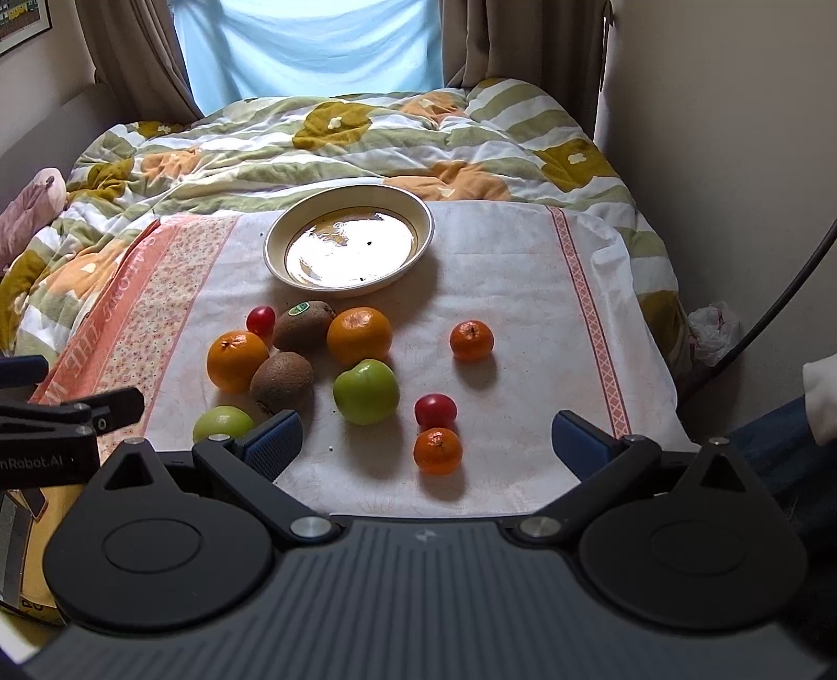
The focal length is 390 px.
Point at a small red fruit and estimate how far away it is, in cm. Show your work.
Location: (434, 409)
Endpoints: (414, 412), (456, 410)
Apparent span = √((456 - 414)² + (412 - 410)²) = 42 px
Real span ≈ 3.4 cm
Depth = focal length · real span / apparent span = 390 · 3.4 / 42 = 31.6 cm
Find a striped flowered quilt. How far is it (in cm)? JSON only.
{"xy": [498, 140], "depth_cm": 91.9}
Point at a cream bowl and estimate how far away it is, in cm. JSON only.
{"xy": [353, 239], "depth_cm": 46.5}
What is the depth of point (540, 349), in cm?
36.4
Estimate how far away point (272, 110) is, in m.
1.141
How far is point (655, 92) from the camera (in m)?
0.849
